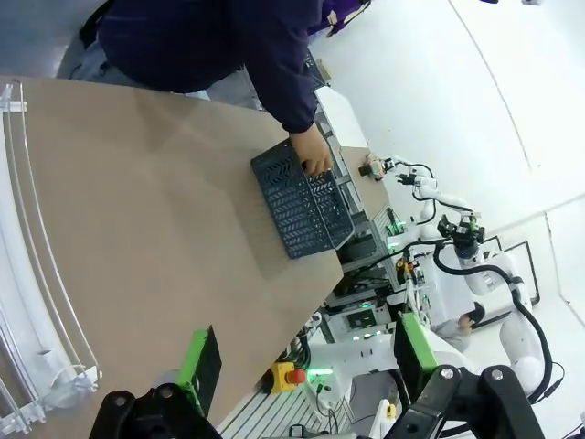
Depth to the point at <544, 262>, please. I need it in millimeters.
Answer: 3340
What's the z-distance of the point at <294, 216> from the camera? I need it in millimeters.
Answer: 790
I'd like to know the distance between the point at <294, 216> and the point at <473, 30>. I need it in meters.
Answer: 4.131
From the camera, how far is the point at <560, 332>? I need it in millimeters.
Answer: 2718
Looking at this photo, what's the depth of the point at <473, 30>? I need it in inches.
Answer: 127.8
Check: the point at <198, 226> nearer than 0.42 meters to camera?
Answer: no
